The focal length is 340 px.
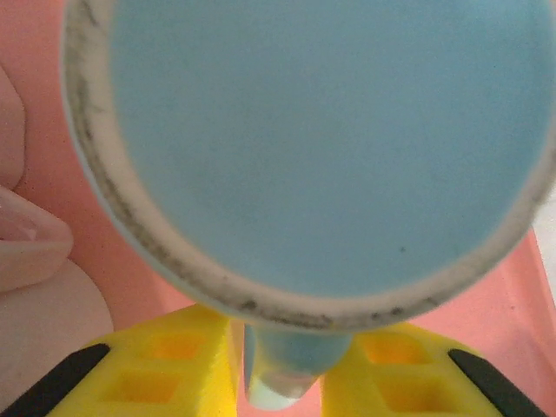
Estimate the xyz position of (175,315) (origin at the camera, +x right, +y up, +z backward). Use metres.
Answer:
(-0.023, -0.025, -0.077)

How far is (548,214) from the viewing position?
0.158 metres

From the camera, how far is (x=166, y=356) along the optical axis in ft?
0.238

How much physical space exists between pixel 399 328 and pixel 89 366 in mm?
59

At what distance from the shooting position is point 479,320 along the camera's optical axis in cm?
15.3

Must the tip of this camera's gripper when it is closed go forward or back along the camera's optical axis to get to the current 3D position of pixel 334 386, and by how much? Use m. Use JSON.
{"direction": "back", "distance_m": 0.030}

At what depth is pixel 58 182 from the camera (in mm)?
128

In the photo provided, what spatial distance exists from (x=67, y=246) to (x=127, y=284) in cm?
3.2

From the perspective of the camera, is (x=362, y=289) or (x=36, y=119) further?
(x=36, y=119)

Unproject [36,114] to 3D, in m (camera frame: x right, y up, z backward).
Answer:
(-0.090, 0.035, -0.126)

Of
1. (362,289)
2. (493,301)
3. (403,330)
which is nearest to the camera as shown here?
(362,289)

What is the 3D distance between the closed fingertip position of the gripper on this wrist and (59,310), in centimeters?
6.8

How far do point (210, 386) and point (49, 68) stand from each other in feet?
0.424

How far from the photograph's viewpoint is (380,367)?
0.059m

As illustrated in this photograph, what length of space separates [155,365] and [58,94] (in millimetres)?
115

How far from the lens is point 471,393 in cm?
5.3

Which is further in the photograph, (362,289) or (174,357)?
(174,357)

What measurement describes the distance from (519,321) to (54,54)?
0.227 metres

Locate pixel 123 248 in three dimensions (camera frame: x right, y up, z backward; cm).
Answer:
(-6.0, -1.6, -13.2)

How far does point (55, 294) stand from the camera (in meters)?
0.104

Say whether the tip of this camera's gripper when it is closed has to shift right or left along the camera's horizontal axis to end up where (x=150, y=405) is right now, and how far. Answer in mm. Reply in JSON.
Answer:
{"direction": "left", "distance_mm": 20}

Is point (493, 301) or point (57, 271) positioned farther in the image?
point (493, 301)

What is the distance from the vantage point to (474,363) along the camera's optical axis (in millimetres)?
60

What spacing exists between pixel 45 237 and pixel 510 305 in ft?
0.624

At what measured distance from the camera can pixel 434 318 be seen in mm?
150

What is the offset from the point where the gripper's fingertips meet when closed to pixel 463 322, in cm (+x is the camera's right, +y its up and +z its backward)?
(8.3, -2.2, -5.6)

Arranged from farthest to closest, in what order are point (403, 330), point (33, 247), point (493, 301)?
1. point (493, 301)
2. point (33, 247)
3. point (403, 330)
